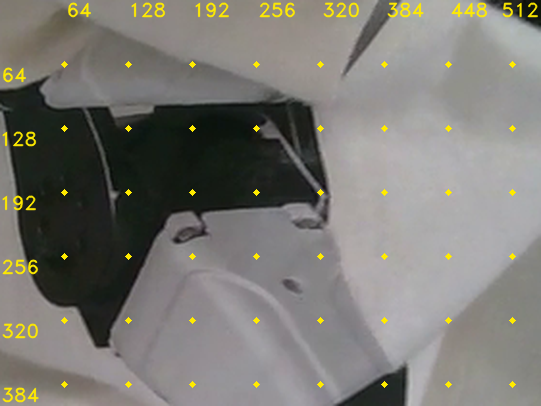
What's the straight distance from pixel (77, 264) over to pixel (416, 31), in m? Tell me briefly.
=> Around 0.078 m.
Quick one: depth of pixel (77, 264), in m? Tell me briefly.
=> Around 0.147 m.
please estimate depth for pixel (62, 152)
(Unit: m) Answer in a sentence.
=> It's roughly 0.145 m from the lens.
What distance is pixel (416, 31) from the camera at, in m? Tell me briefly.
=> About 0.140 m from the camera.
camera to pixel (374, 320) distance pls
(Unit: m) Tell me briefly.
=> Roughly 0.145 m from the viewpoint.
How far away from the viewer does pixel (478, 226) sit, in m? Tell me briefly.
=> Roughly 0.145 m from the viewpoint.
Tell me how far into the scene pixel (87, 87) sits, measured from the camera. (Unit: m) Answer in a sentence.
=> It's about 0.128 m away.
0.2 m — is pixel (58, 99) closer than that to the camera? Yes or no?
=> Yes
